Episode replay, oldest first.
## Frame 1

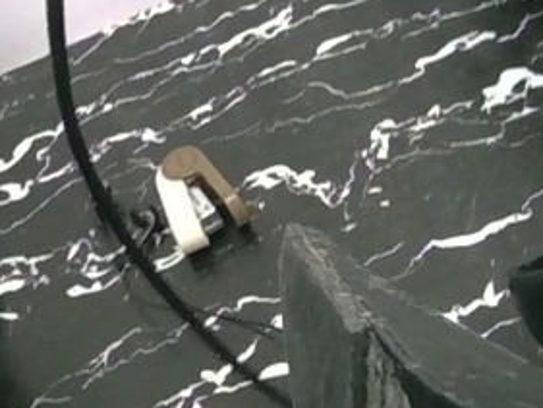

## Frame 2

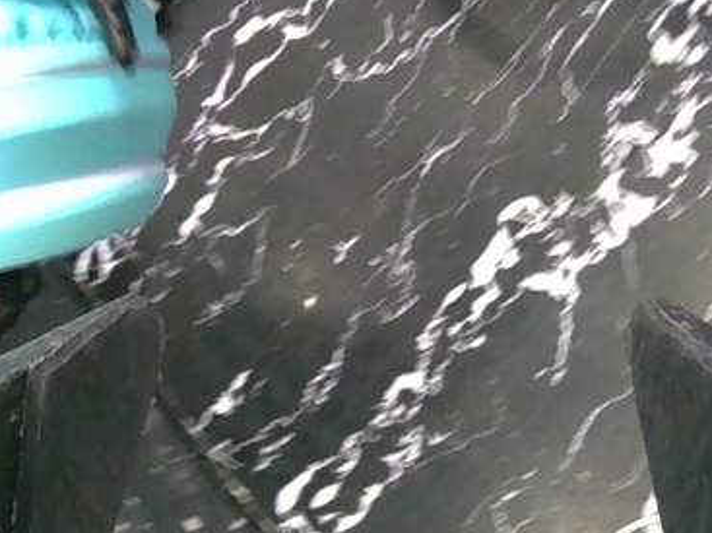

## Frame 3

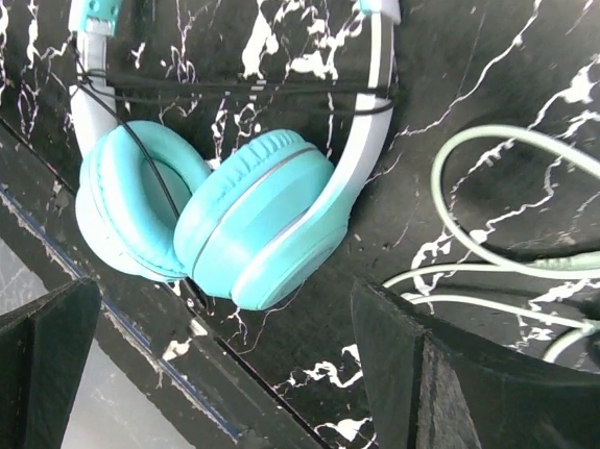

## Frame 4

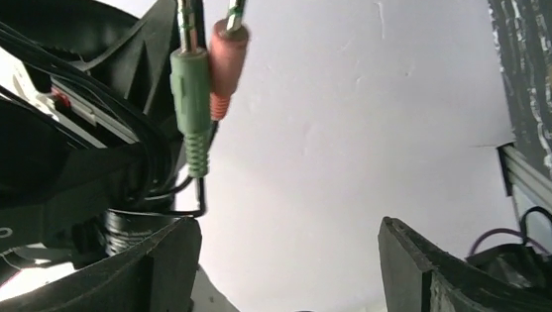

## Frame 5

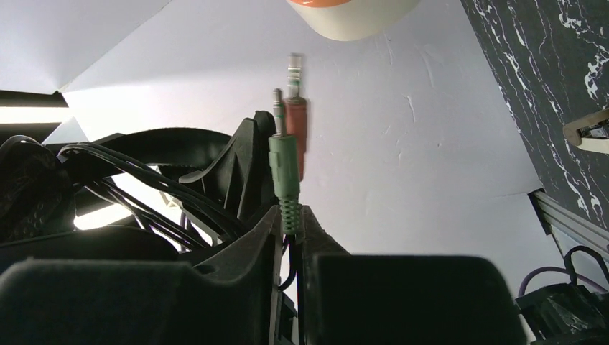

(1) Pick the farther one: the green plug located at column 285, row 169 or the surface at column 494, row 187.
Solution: surface at column 494, row 187
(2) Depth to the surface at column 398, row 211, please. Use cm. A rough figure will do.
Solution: 71
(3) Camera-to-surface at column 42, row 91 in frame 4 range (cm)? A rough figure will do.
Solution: 32
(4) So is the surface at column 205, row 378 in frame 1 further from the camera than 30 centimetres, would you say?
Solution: Yes
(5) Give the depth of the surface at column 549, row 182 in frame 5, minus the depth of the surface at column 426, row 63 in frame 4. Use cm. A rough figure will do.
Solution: -16
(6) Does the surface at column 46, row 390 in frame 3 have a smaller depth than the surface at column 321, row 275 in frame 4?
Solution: Yes
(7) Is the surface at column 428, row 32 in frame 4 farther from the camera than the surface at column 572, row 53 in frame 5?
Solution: Yes
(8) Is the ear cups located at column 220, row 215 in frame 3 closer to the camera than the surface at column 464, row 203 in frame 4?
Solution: Yes
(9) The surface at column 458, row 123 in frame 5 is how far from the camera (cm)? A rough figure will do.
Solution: 64
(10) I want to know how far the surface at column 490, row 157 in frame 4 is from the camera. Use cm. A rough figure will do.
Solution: 73
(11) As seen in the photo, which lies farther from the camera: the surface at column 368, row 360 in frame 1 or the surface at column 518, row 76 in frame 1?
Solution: surface at column 518, row 76 in frame 1
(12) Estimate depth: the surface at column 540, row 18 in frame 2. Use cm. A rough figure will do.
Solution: 43
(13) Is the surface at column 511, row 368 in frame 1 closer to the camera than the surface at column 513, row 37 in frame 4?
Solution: Yes
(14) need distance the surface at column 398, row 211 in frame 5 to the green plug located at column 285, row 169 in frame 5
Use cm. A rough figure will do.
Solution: 63
